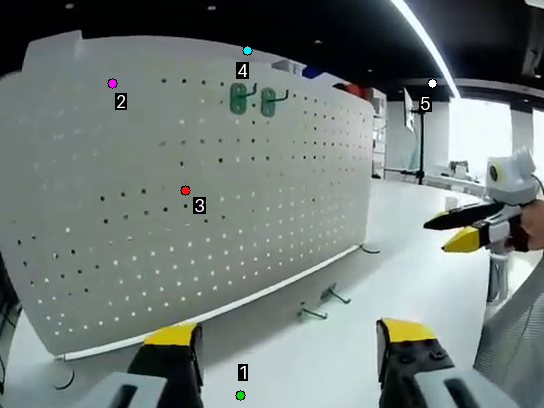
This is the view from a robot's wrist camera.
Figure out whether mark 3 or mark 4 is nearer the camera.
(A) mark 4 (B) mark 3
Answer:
B
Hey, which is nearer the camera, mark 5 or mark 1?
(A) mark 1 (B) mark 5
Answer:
A
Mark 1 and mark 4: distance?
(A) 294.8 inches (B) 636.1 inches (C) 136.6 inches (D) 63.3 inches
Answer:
C
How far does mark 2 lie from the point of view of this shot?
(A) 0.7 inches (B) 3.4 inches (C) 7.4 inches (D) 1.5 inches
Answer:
C
